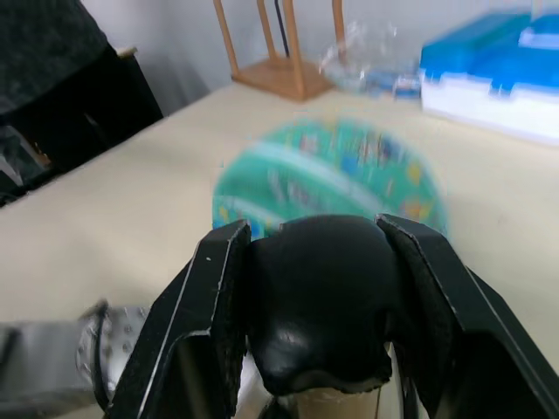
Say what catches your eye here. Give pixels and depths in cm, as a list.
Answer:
- black handle [319, 302]: 6.6 cm

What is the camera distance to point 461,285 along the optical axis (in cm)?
6.2

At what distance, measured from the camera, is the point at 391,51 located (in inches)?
24.11

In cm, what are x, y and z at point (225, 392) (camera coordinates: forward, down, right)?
(6.5, 3.6, -1.1)

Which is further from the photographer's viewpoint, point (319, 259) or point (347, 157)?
point (347, 157)

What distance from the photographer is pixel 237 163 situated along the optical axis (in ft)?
0.871

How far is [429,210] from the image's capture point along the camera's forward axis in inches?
8.53

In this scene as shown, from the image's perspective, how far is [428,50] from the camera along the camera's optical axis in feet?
1.587

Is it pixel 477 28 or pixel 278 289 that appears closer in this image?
pixel 278 289

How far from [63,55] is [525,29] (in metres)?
0.956

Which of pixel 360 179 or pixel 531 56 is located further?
pixel 531 56

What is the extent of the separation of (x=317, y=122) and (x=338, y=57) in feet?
1.647

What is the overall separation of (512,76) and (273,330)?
1.544 ft

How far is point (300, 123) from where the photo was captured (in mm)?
239

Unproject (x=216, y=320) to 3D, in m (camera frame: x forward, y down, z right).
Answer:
(0.060, 0.020, -0.011)

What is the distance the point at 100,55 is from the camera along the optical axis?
0.884 meters

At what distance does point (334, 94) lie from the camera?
652 millimetres

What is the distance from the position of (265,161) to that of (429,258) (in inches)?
7.11
